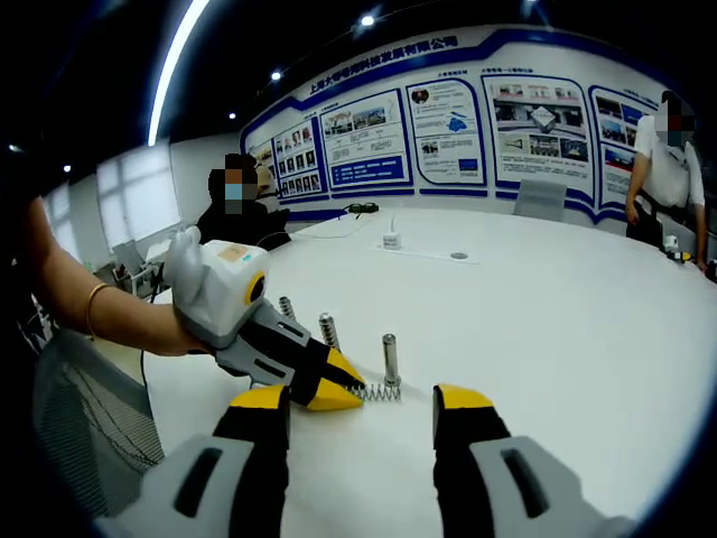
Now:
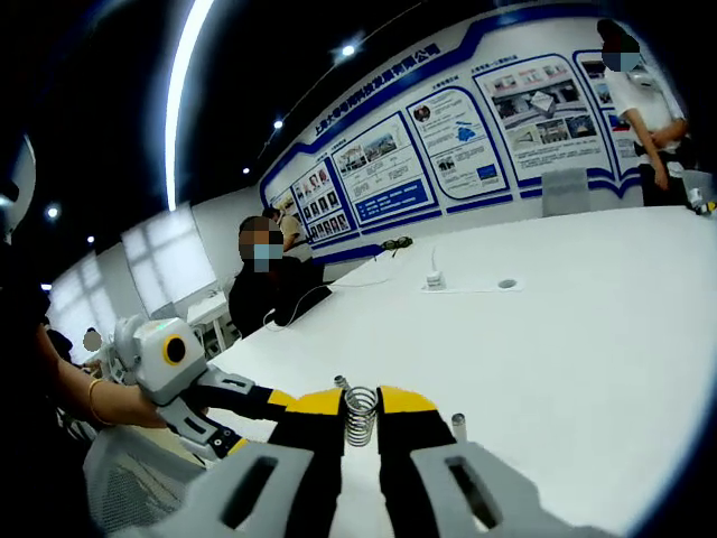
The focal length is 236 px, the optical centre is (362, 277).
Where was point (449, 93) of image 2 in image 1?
[453, 84]
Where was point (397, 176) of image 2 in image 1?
[378, 148]
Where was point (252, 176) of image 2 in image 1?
[237, 122]
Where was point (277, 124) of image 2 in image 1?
[274, 76]
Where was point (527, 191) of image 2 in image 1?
[502, 191]
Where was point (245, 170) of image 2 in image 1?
[232, 116]
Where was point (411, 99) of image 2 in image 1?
[414, 80]
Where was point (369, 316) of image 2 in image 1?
[321, 262]
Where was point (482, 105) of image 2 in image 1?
[481, 104]
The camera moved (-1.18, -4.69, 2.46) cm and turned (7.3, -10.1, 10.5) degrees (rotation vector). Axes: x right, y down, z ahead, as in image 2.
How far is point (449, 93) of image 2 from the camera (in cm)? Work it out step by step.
Same point in image 1: (453, 84)
Lens distortion: too large to triangulate
Depth by eye ~ 153.7 cm
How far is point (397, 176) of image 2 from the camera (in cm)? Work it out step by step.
Same point in image 1: (378, 148)
Lens distortion: too large to triangulate
Depth by eye ~ 237.4 cm
